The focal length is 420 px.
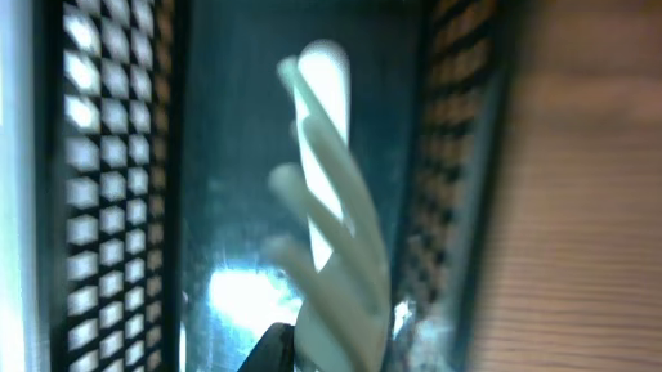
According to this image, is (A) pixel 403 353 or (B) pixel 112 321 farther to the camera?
(A) pixel 403 353

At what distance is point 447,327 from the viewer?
0.649 feet

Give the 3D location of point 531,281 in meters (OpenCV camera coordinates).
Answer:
(0.090, 0.043, 0.193)

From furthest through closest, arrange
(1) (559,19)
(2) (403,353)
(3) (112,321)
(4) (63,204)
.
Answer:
(2) (403,353) → (1) (559,19) → (3) (112,321) → (4) (63,204)

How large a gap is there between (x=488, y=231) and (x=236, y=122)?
124 millimetres

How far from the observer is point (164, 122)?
17.6 cm

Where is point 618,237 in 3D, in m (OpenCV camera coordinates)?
(0.125, 0.023, 0.188)

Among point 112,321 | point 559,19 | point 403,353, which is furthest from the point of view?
point 403,353

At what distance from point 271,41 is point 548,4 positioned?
115 millimetres

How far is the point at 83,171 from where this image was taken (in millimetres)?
128

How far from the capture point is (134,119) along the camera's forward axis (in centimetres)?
15.4

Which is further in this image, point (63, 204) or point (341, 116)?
point (341, 116)

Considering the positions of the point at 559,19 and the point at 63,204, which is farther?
the point at 559,19

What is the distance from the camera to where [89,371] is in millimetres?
138

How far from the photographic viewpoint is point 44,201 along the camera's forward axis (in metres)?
0.115

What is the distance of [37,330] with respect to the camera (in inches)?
4.56

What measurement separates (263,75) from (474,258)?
0.412ft

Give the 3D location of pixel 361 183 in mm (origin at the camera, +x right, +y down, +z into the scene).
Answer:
(13, -1, 189)

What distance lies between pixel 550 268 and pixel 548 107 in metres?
0.071

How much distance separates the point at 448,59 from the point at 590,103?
0.062 m

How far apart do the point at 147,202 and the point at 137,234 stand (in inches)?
0.56

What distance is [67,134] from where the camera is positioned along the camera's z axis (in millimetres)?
121

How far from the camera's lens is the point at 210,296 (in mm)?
201
